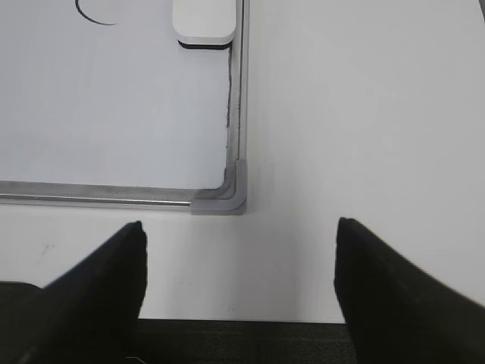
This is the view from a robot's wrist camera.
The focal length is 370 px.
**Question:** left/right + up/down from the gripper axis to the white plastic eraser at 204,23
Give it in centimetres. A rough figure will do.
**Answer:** Left by 3 cm and up by 5 cm.

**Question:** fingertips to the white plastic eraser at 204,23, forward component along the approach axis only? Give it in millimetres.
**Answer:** 293 mm.

